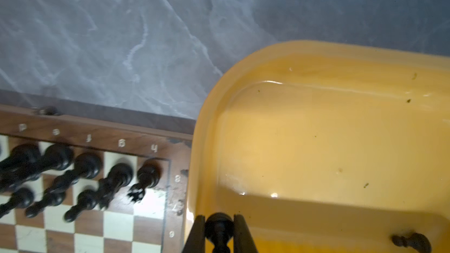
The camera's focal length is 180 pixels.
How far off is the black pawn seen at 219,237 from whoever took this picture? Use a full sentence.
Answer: The distance from the camera to the black pawn seen at 219,237 comes out to 83 mm.
